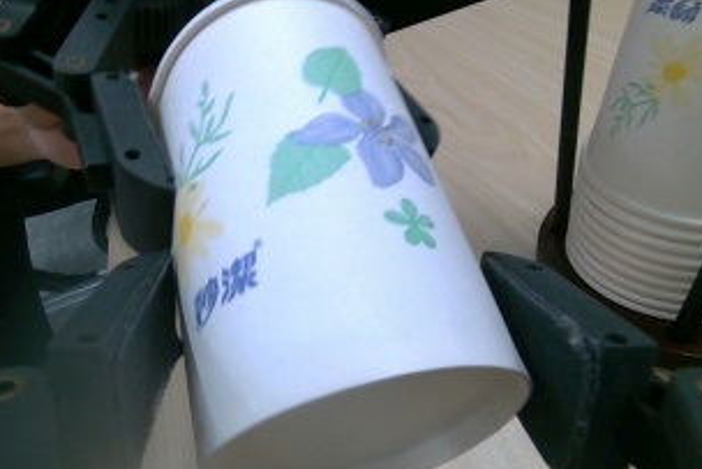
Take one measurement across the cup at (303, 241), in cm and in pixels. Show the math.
Actual size ≈ 4.2 cm
Opposite edges: (181, 294), (440, 183)
Size in the image = √((440 - 181)² + (294 - 183)²) = 282 px
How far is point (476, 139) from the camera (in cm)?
31.0
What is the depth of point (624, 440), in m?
0.065
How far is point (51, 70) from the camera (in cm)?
12.2
